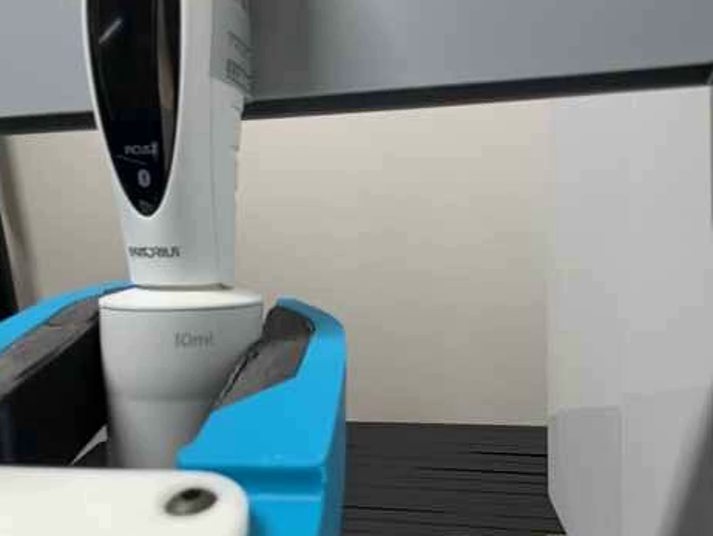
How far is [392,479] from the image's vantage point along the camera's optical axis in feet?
2.07

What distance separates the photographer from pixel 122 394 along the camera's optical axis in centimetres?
11.4

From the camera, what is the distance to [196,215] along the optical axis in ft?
0.39

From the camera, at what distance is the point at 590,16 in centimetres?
14.9

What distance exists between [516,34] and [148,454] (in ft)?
0.39

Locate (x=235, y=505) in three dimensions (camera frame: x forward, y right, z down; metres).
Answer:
(0.066, -0.011, 0.023)

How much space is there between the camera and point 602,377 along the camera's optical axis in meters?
0.35

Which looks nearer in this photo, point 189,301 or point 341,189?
point 189,301

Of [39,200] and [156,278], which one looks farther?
[39,200]

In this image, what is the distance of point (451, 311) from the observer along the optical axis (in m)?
0.77

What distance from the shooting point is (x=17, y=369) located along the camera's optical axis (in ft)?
0.32

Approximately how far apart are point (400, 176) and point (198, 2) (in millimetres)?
654

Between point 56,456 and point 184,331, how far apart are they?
0.99 inches

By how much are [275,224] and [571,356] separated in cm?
47.5

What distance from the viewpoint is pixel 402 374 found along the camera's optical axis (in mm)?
803

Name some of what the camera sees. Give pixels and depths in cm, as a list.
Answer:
- pipette (168, 118): 11.3 cm

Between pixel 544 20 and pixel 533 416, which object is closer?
pixel 544 20

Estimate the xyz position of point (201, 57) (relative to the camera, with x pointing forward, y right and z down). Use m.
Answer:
(0.113, -0.025, -0.035)
